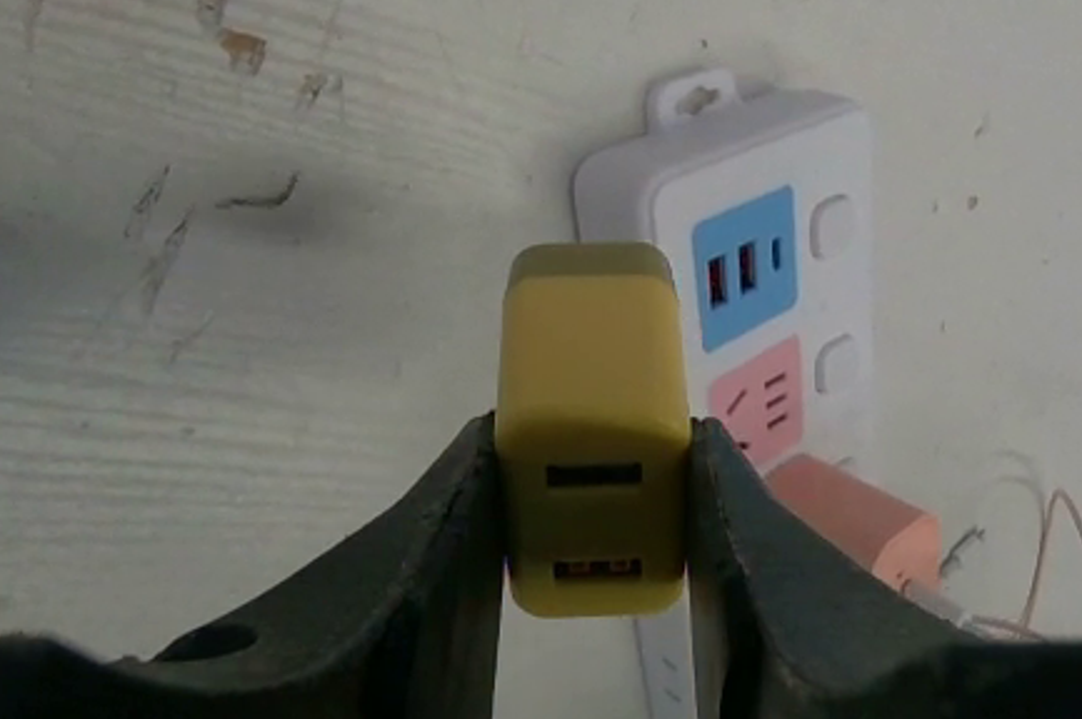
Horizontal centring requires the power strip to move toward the left.
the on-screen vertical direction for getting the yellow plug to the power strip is up
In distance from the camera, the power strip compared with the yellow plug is farther.
